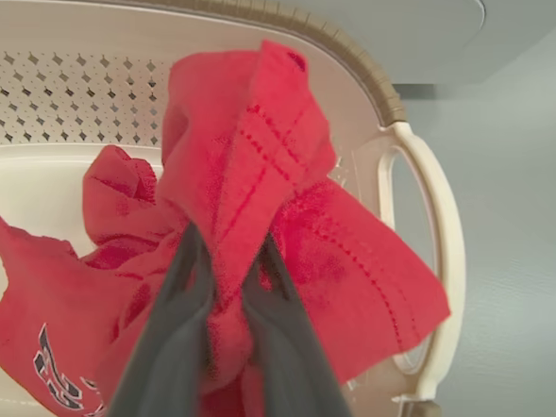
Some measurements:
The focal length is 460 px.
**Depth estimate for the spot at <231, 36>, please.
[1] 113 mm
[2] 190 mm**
[2]

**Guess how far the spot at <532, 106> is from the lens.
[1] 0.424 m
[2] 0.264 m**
[1]

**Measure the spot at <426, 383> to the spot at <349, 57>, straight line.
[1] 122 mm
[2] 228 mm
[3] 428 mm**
[1]

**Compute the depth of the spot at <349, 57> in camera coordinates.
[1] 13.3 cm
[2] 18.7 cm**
[2]

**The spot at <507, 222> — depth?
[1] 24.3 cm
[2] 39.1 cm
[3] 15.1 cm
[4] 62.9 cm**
[2]

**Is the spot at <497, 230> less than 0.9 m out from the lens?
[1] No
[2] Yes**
[2]

